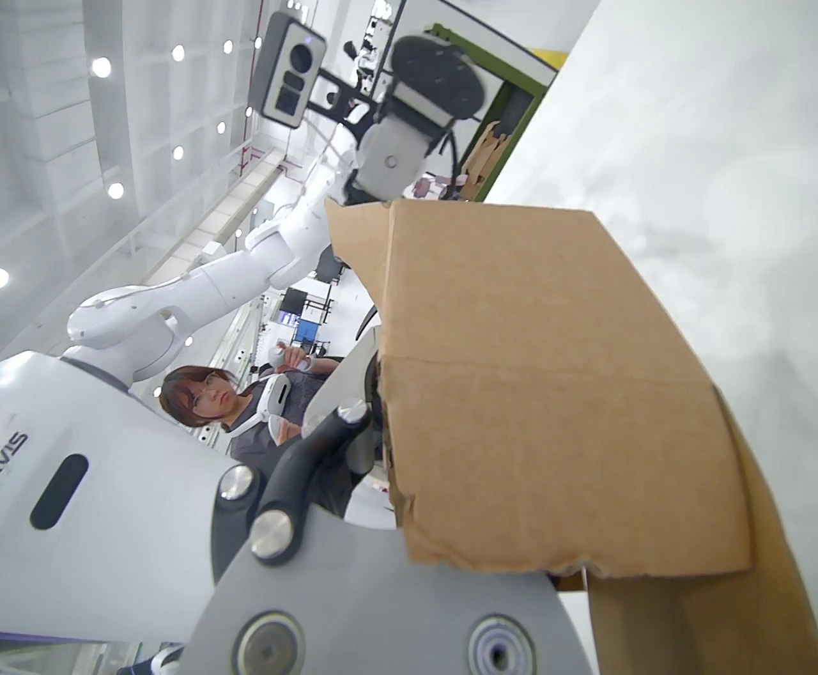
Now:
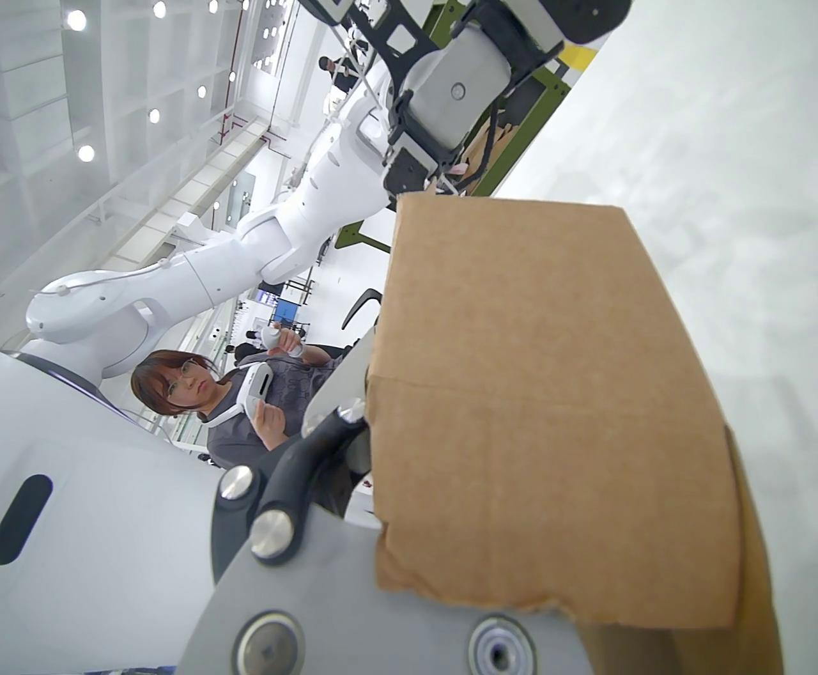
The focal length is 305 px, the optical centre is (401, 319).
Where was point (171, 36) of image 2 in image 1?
[190, 77]
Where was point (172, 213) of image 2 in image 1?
[198, 243]
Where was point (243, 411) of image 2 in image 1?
[263, 420]
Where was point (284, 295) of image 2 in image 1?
[304, 315]
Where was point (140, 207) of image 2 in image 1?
[168, 238]
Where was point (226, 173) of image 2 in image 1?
[246, 202]
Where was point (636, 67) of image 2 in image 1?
[595, 73]
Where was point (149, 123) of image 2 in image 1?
[173, 159]
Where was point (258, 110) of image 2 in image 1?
[274, 141]
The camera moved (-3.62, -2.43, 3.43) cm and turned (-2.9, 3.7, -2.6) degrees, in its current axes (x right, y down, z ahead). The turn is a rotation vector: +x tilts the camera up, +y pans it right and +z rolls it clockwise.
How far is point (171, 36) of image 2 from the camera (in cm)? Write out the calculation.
Same point in image 1: (190, 77)
Lens distortion: too large to triangulate
Depth by eye ≈ 398.7 cm
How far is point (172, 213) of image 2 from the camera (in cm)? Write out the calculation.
Same point in image 1: (198, 243)
Lens distortion: small
Without the rotation = (198, 243) rotated by (2.9, -3.7, 2.6) degrees = (169, 212)
Shift in x = 169 − 172 = -3 px, too small to triangulate
Depth by eye ≈ 489.5 cm
